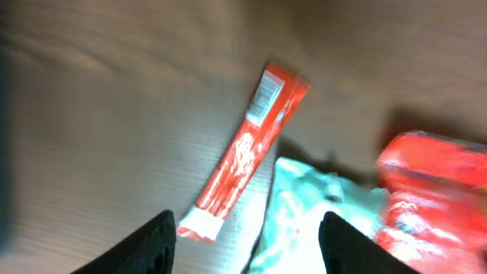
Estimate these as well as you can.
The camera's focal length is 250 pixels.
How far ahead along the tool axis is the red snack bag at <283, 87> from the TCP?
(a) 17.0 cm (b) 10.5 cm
b
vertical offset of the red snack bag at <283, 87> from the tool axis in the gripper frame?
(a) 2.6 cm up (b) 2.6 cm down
a
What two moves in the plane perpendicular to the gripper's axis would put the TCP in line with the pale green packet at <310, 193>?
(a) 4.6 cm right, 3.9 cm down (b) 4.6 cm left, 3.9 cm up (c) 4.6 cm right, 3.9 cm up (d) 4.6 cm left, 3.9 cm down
a
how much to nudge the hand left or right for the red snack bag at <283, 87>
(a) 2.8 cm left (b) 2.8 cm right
b
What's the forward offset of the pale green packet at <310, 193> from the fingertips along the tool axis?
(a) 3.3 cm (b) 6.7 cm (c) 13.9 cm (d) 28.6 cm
b
